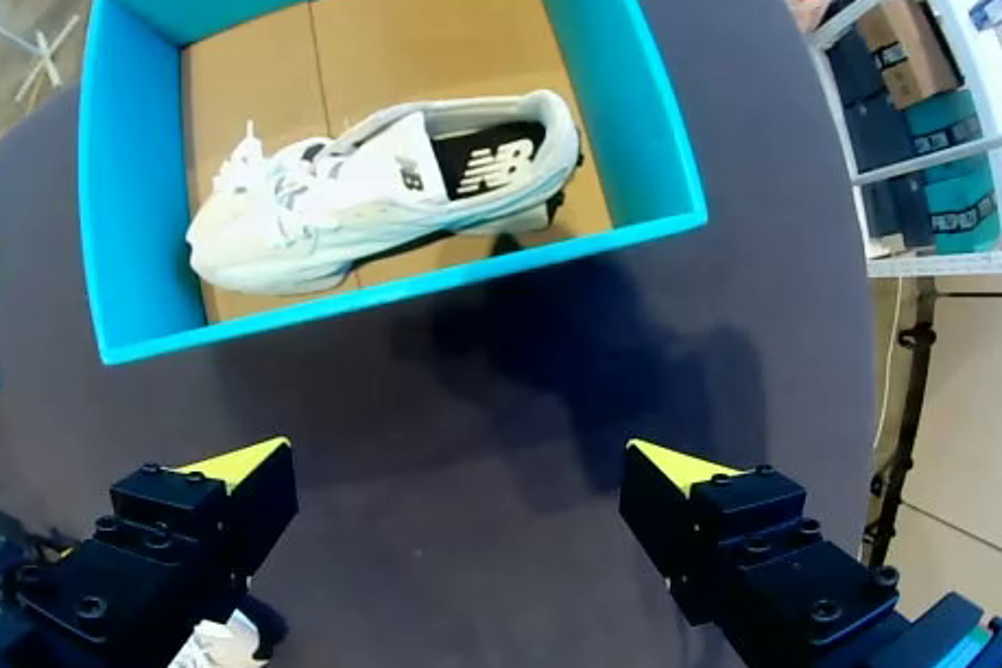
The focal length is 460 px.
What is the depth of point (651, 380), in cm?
36.3
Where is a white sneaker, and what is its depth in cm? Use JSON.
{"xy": [422, 171], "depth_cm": 25.2}
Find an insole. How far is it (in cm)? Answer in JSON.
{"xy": [481, 160], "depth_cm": 31.7}
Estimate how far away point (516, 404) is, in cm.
36.3
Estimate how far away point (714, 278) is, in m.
0.363
